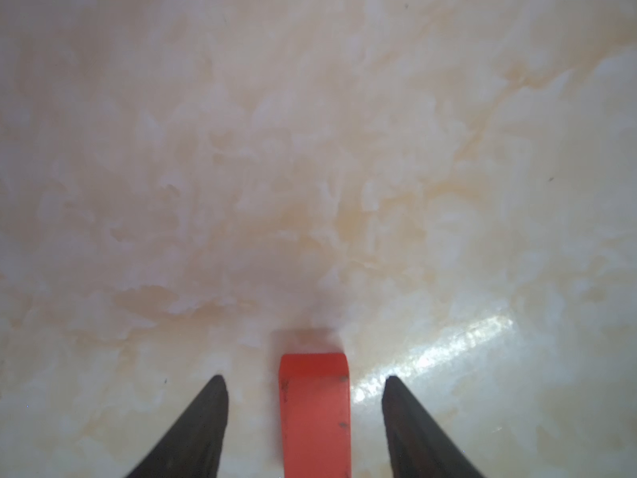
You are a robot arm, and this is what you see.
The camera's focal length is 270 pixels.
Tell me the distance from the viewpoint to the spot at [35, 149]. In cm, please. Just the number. 10.8
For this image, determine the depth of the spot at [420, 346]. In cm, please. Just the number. 12.2
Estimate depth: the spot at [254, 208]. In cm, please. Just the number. 11.2
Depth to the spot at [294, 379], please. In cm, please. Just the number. 10.7
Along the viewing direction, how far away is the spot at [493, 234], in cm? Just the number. 11.5
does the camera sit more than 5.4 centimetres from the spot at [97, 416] Yes.
